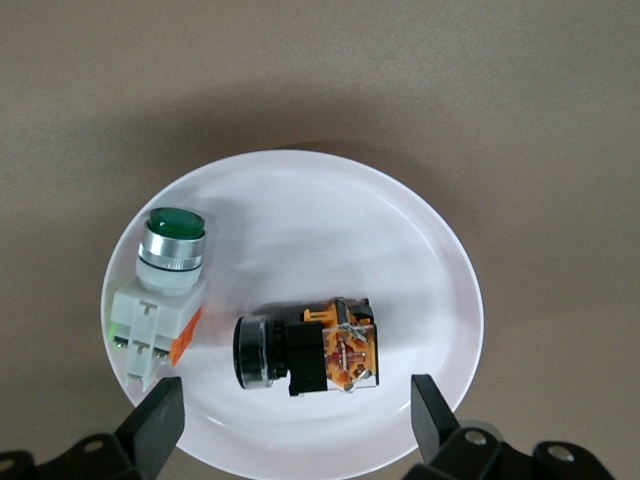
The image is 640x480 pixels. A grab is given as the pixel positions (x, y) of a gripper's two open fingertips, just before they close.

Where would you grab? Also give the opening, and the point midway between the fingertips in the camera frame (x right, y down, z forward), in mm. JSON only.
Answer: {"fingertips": [[285, 121], [288, 182]], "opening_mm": 27, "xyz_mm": [-16, -40, 176]}

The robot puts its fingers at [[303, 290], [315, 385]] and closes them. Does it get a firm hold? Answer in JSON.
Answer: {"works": true}

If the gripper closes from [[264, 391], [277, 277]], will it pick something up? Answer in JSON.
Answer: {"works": true}

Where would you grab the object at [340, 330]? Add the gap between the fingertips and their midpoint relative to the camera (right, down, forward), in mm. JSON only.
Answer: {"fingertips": [[229, 312], [389, 365]], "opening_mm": 90, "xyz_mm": [-6, 51, 202]}

